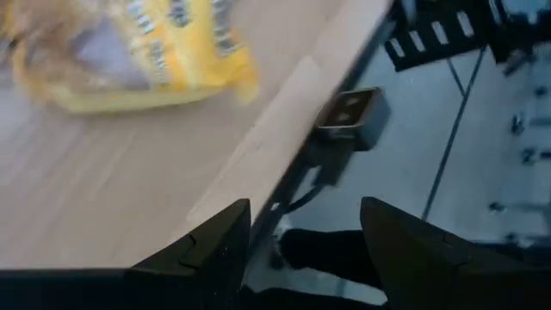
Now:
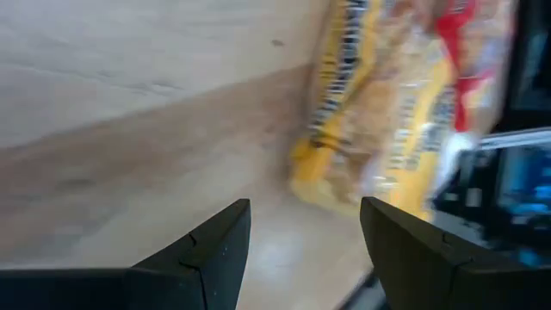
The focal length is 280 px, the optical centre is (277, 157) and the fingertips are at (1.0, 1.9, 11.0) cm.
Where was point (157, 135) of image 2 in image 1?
out of view
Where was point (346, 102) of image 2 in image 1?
out of view
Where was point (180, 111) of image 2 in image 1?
out of view
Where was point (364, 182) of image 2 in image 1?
[113, 64]
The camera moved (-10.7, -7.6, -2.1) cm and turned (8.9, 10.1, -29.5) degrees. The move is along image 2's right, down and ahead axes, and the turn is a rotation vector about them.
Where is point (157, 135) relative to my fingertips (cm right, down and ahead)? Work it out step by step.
Same point in image 1: out of view, so can't triangulate
Depth by eye ≈ 9.9 cm
Right of the camera = (x - centre x) * depth / focal length = (157 - 277) * 9.9 / 280 = -4.2 cm
Down from the camera = (y - centre y) * depth / focal length = (135 - 157) * 9.9 / 280 = -0.8 cm
Offset = (right, down, depth) - fingertips = (-4.2, -0.8, 9.9) - (1.0, 1.9, 11.0) = (-5.2, -2.7, -1.1) cm
Between the fingers? no
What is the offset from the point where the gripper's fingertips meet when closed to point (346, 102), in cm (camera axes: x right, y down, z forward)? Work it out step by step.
Same point in image 1: out of view, so can't triangulate
Depth by eye ≈ 13.4 cm
Right of the camera = (x - centre x) * depth / focal length = (346 - 277) * 13.4 / 280 = 3.3 cm
Down from the camera = (y - centre y) * depth / focal length = (102 - 157) * 13.4 / 280 = -2.6 cm
Offset = (right, down, depth) - fingertips = (3.3, -2.6, 13.4) - (1.0, 1.9, 11.0) = (2.3, -4.5, 2.4) cm
Between the fingers? no
